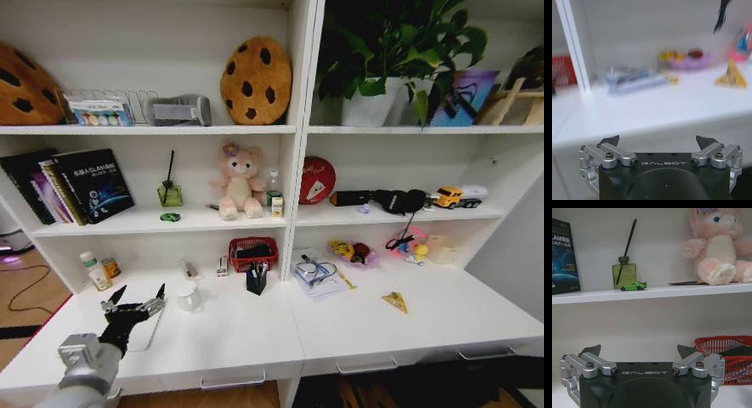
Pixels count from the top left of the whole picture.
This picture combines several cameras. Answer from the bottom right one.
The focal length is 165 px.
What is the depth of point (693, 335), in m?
0.692
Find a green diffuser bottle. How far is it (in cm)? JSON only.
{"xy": [624, 274], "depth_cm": 61.7}
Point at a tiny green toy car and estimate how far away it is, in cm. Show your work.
Location: (633, 286)
Edges: (621, 286), (646, 285)
Span in the image = sqrt((646 - 621)^2 + (286 - 285)^2) = 25 px
Real span ≈ 7.5 cm
Depth = focal length * real span / span in the image = 165 * 7.5 / 25 = 49.5 cm
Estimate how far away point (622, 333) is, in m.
0.705
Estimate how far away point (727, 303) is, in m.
0.661
